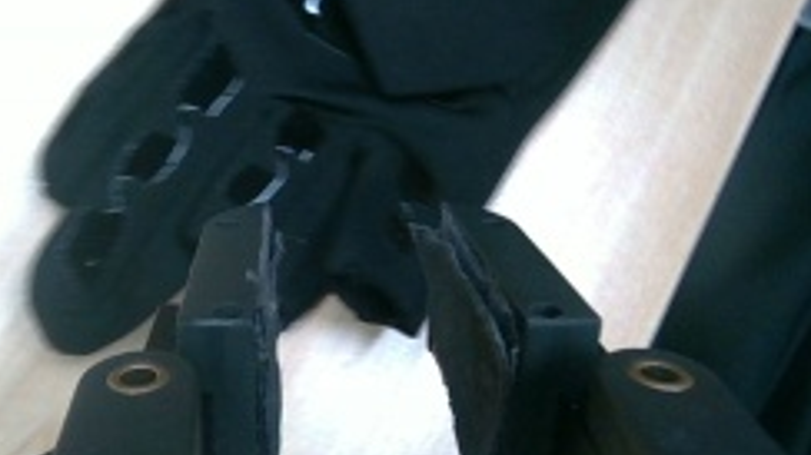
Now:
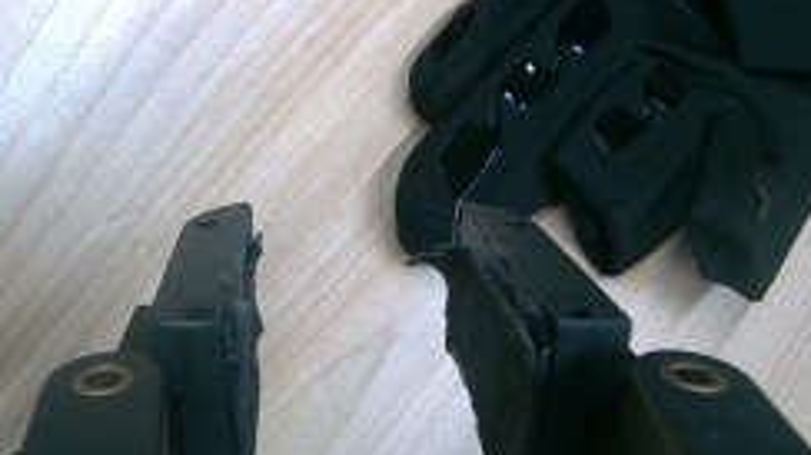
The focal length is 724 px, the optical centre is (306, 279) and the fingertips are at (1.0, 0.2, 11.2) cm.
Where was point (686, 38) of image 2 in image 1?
[319, 79]
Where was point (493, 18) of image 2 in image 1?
[116, 91]
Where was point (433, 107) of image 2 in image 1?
[66, 193]
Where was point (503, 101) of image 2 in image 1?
[121, 181]
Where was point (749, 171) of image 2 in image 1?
[390, 208]
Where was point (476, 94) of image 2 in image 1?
[96, 178]
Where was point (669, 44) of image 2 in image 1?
[302, 89]
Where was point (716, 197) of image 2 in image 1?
[350, 245]
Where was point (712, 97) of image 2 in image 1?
[356, 135]
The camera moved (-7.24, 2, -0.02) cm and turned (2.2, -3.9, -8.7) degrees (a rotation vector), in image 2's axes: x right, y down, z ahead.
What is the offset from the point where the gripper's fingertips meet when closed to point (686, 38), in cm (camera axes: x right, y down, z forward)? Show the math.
Same point in image 1: (319, 79)
Lens distortion: small
Without the rotation = (319, 79) rotated by (-2.2, 3.9, 8.7) degrees = (396, 116)
Disparity in x = 396 - 686 = -290 px
Pixels from centre = 396 - 306 = 90 px
Depth = (focal length × move right - pixels from centre × move ahead) / disparity = (724 × (-7.24) - 90 × (-0.02)) / (-290) = (-5241.76 - (-1.8)) / (-290) = -5239.96 / (-290) = 18.1 cm
Right of the camera = (x - centre x) × depth / focal length = (686 - 306) × 18.1 / 724 = 9.5 cm
Down from the camera = (y - centre y) × depth / focal length = (38 - 279) × 18.1 / 724 = -6.0 cm
From the fingertips = (right, down, depth) - fingertips = (9.5, -6.0, 18.1) - (1.0, 0.2, 11.2) = (8.5, -6.2, 6.9) cm
Between the fingers? no
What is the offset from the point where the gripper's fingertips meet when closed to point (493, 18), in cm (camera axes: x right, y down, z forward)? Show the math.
Same point in image 1: (116, 91)
Lens distortion: small
Without the rotation = (116, 91) rotated by (-2.2, 3.9, 8.7) degrees = (197, 101)
Disparity in x = 197 - 493 = -296 px
Pixels from centre = 197 - 306 = -109 px
Depth = (focal length × move right - pixels from centre × move ahead) / disparity = (724 × (-7.24) - (-109) × (-0.02)) / (-296) = (-5241.76 - 2.18) / (-296) = -5243.94 / (-296) = 17.7 cm
Right of the camera = (x - centre x) × depth / focal length = (493 - 306) × 17.7 / 724 = 4.6 cm
Down from the camera = (y - centre y) × depth / focal length = (18 - 279) × 17.7 / 724 = -6.4 cm
From the fingertips = (right, down, depth) - fingertips = (4.6, -6.4, 17.7) - (1.0, 0.2, 11.2) = (3.6, -6.6, 6.5) cm
Between the fingers? no
